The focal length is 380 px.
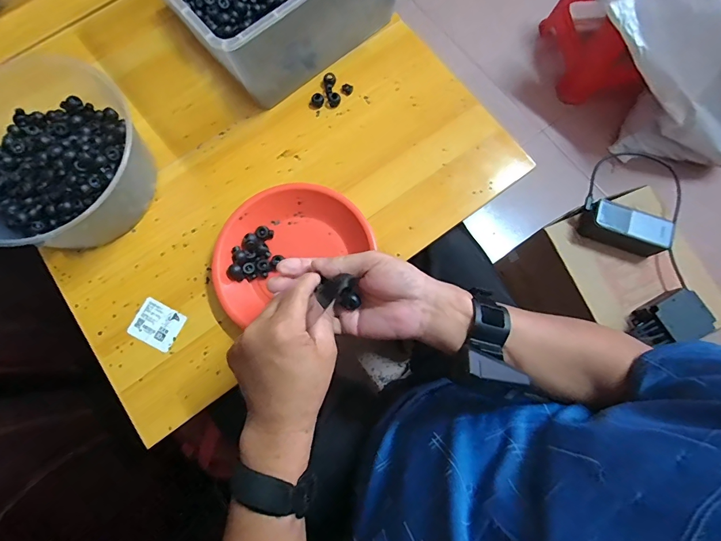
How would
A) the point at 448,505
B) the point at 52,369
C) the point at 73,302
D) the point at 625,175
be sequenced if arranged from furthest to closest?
the point at 625,175
the point at 52,369
the point at 73,302
the point at 448,505

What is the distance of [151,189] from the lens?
497mm

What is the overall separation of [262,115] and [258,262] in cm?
21.1

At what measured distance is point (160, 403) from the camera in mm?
447

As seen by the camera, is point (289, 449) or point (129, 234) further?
point (129, 234)

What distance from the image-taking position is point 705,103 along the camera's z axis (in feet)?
2.65

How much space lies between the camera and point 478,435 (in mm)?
326

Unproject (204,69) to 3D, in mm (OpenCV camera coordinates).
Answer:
(-222, -285, 534)

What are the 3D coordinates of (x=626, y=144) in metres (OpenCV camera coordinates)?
(0.700, -0.333, 0.992)

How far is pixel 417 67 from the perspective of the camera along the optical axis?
537mm

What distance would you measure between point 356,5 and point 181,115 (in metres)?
0.28

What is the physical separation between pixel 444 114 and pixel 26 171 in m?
0.54

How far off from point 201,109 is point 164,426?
0.42m

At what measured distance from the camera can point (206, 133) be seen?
520mm

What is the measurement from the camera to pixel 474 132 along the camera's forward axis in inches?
20.19

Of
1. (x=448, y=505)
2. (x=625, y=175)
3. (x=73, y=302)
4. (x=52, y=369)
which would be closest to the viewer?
(x=448, y=505)

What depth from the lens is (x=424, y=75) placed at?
535 millimetres

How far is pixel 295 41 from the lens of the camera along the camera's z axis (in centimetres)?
49.0

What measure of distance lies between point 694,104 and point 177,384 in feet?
3.67

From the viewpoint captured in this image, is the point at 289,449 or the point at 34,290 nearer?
the point at 289,449

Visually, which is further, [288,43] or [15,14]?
[15,14]

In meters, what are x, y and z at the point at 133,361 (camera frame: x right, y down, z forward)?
(-0.276, 0.111, 0.458)

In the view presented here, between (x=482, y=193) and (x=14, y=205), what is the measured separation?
581 mm
